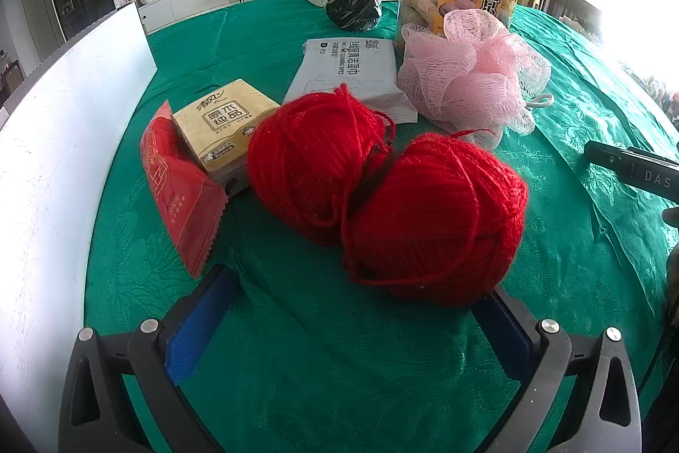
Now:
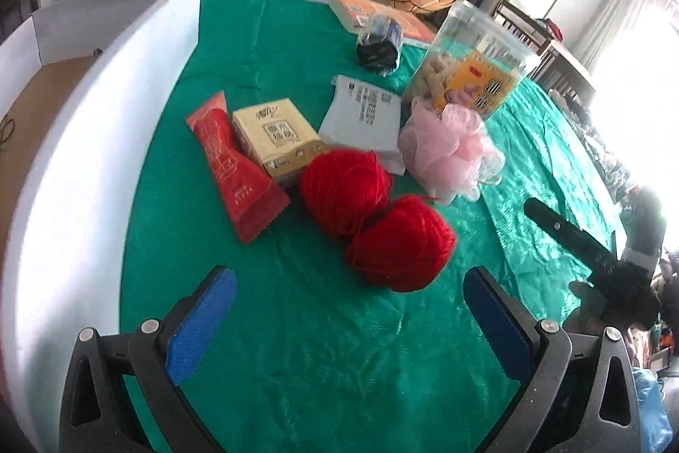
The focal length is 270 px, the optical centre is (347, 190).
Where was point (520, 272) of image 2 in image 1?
[615, 218]
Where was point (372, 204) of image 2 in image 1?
[358, 161]
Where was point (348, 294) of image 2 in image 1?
[363, 328]
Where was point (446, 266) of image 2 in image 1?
[522, 239]
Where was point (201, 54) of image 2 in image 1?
[160, 78]
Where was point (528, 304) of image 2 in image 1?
[634, 259]
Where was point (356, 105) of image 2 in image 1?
[333, 61]
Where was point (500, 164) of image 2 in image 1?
[545, 74]
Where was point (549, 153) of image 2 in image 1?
[588, 70]
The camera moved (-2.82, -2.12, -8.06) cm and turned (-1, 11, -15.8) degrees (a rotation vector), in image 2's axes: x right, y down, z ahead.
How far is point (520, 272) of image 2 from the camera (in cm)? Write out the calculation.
In image 1: (615, 218)
Lens distortion: too large to triangulate
Estimated depth ≈ 24.3 cm
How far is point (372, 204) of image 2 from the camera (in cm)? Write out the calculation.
In image 1: (358, 161)
Lens distortion: small
With the camera's turn undone = (358, 161) rotated by (1, -11, 15.8) degrees = (315, 153)
Shift in x = 315 - 372 = -57 px
Pixels from centre = 315 - 347 = -32 px
Depth = (focal length * move right - pixels from centre * move ahead) / shift = (270 * (-2.82) - (-32) * (-8.06)) / (-57) = (-761.4 - 257.92) / (-57) = -1019.32 / (-57) = 17.9 cm
